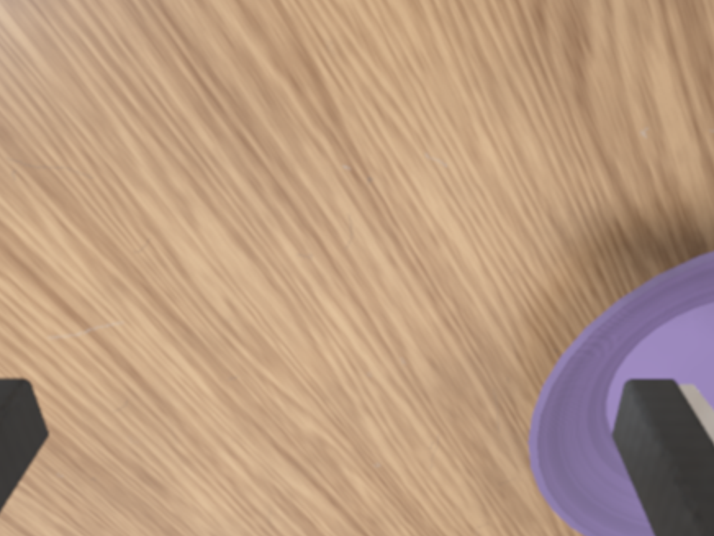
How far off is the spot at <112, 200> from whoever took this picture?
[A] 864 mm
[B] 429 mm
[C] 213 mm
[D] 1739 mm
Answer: [C] 213 mm
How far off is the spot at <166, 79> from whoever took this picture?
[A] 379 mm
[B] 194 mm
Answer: [B] 194 mm
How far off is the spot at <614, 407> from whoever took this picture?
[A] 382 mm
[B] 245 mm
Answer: [B] 245 mm
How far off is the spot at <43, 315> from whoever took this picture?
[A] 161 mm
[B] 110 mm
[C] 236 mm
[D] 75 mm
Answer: [C] 236 mm
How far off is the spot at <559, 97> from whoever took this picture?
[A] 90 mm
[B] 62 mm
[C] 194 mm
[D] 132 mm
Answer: [C] 194 mm
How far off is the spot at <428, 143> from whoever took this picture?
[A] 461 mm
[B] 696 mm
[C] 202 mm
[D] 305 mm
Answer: [C] 202 mm
